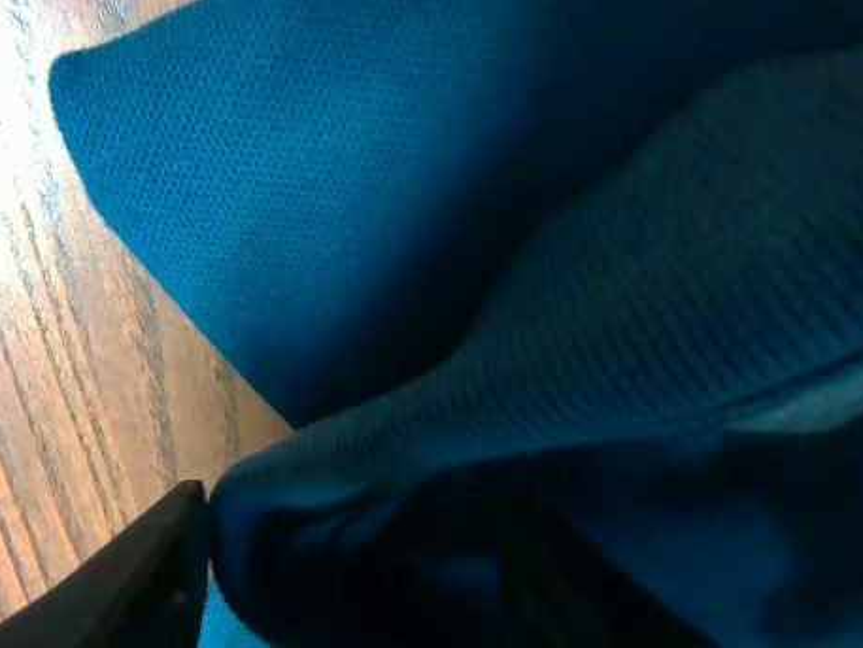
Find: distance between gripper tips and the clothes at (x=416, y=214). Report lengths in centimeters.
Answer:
4.9
